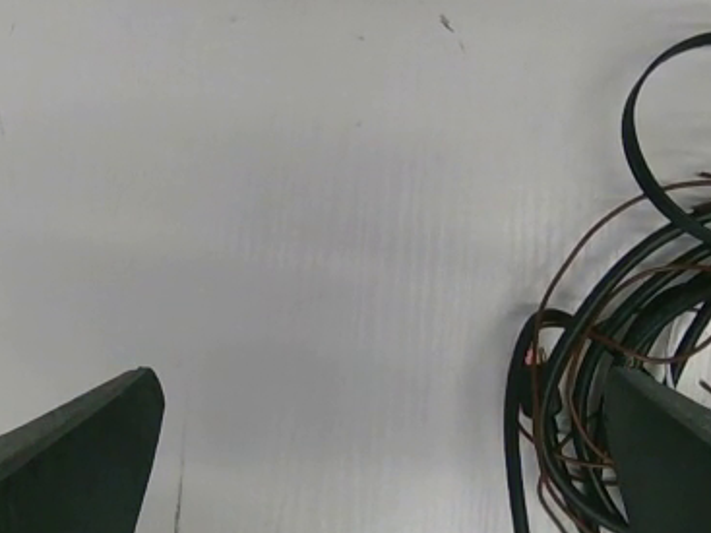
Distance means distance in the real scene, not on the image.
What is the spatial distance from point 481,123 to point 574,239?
0.188 feet

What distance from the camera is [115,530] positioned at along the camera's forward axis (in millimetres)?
124

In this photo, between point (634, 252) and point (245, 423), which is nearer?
point (634, 252)

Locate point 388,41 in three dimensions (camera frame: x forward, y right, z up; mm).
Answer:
(299, 12, 87)

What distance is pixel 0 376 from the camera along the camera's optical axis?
318mm

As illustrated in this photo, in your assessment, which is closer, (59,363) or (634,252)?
(634,252)

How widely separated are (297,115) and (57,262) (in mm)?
116

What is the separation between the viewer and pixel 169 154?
310mm

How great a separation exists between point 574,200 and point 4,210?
0.232 meters

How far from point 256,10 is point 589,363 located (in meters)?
0.189

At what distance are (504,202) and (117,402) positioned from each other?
0.197 metres

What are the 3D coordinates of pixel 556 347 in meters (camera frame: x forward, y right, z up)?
(0.268, 0.071, -0.030)

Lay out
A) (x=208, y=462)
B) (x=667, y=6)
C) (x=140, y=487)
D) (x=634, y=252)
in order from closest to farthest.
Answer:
(x=140, y=487) < (x=634, y=252) < (x=667, y=6) < (x=208, y=462)

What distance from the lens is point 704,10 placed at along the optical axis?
282 millimetres

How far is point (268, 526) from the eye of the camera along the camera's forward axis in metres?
0.304

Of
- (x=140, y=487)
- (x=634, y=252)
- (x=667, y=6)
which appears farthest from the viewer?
(x=667, y=6)

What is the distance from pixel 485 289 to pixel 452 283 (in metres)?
0.013

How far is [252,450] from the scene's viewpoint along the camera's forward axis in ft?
0.999

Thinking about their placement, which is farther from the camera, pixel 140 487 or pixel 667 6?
pixel 667 6

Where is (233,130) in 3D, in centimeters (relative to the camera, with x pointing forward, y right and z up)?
(30.7, -5.0, 5.3)

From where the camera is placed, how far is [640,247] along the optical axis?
0.262 m

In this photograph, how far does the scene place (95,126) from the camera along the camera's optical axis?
0.314m

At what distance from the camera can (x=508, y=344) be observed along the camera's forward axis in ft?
0.955
